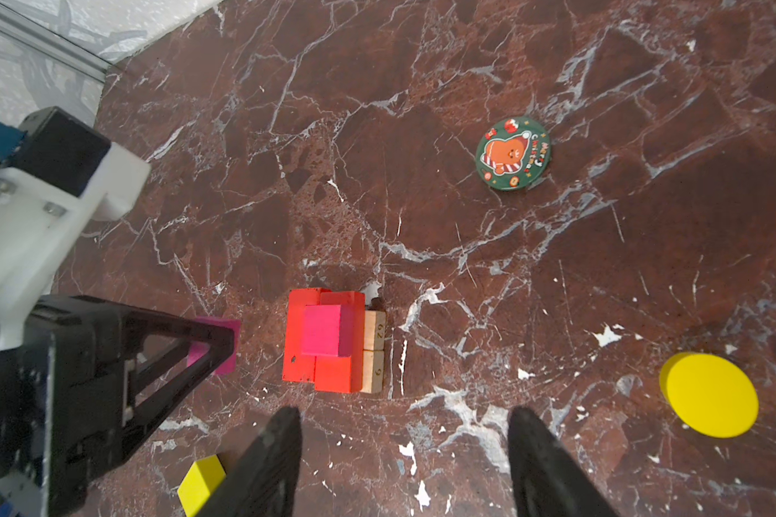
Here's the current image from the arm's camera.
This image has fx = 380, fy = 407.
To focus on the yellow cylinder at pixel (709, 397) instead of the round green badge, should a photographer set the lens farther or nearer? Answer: nearer
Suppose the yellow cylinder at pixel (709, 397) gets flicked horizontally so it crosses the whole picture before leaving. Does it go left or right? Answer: left
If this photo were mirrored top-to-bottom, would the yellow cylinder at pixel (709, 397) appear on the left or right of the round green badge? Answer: right
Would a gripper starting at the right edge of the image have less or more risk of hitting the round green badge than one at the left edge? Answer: more
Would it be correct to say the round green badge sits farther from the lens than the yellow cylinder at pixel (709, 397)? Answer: yes
